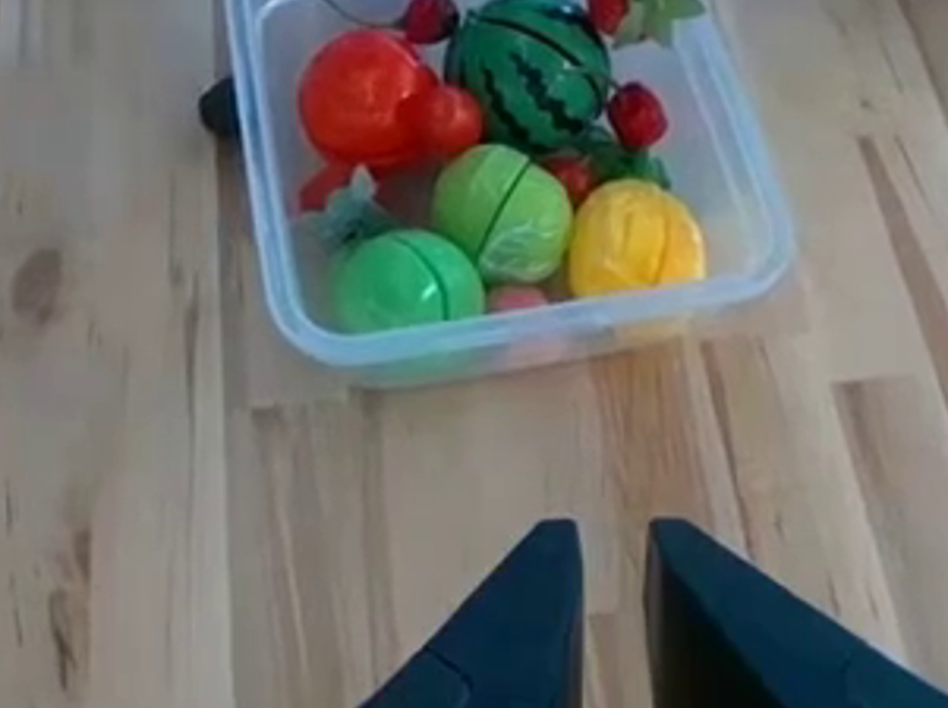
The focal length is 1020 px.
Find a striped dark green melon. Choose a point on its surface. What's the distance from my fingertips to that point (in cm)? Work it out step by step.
Where the fingertips would meet: pixel (614, 560), depth ≈ 10.9 cm
Striped dark green melon: pixel (527, 51), depth ≈ 38.1 cm
Ahead = object depth - fingertip depth = 38.1 - 10.9 = 27.2 cm
Right of the fingertips ≈ -0.6 cm
Down from the fingertips ≈ -14.4 cm
Total distance = √(ahead² + right² + down²) = √(27.2² + (-0.6)² + (-14.4)²) = 30.8 cm
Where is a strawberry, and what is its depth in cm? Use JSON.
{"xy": [640, 121], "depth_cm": 40.0}
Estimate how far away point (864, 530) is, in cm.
38.0
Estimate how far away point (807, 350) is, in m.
0.413
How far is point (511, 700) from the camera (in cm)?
6.6
